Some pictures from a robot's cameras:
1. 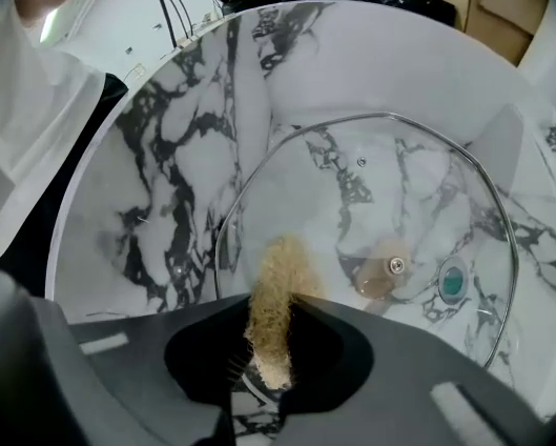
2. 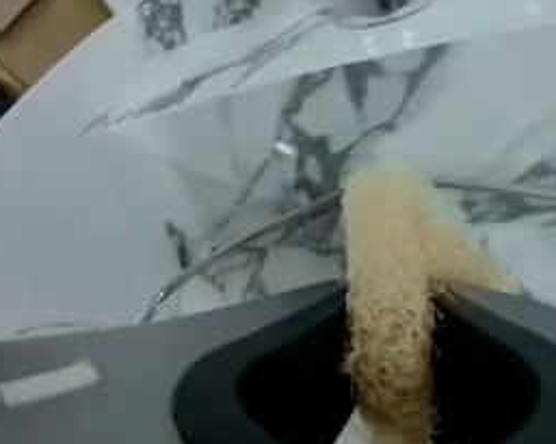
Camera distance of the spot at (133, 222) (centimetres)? 24.5
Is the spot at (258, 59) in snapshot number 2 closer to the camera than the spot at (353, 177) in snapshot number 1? yep
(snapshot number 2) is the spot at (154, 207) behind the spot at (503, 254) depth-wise yep
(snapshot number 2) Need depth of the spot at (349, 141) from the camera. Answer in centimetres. 12.9
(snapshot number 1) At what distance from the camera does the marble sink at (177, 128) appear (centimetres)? 7.1
